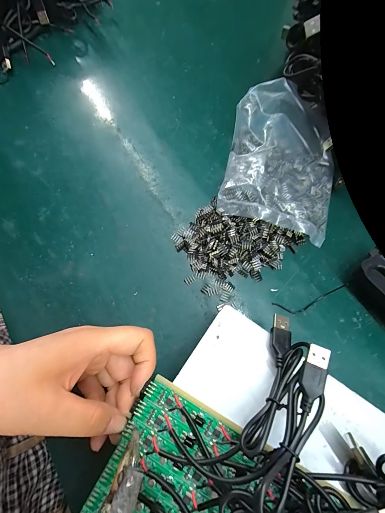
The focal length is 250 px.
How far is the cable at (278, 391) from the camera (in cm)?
16.7
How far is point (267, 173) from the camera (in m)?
0.247
